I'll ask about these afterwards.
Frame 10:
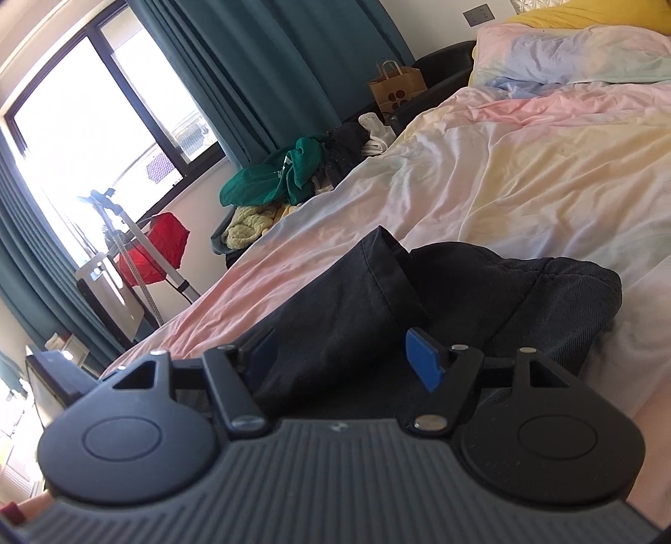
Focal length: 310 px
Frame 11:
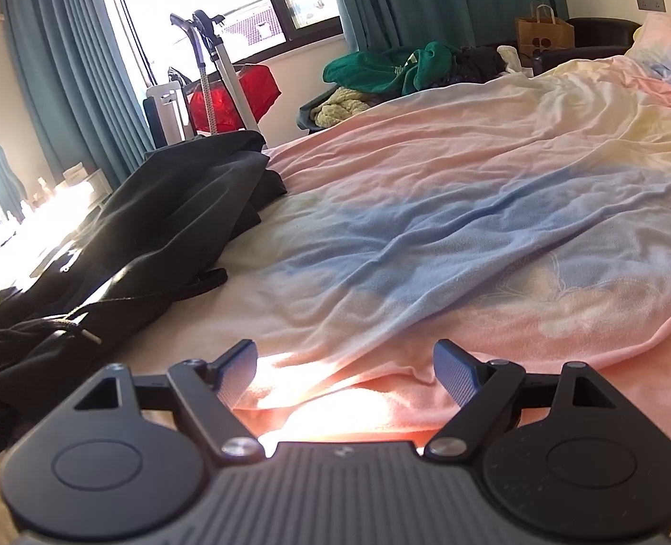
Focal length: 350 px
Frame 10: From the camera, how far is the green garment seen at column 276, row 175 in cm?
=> Approx. 145.5 centimetres.
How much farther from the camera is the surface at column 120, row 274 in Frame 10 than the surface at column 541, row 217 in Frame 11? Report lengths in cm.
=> 85.2 centimetres.
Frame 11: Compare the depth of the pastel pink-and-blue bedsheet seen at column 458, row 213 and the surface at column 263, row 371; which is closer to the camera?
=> The surface at column 263, row 371.
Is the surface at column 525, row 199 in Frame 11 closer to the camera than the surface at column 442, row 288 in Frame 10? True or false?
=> False.
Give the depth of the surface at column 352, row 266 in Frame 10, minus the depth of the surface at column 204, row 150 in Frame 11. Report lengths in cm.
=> -13.4 centimetres.
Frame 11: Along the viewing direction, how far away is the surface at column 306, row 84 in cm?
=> Approx. 161.6 centimetres.
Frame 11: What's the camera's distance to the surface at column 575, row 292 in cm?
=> Approx. 19.7 centimetres.
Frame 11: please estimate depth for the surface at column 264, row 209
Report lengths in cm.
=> Approx. 48.2 centimetres.
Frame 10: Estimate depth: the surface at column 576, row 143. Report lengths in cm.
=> Approx. 34.3 centimetres.
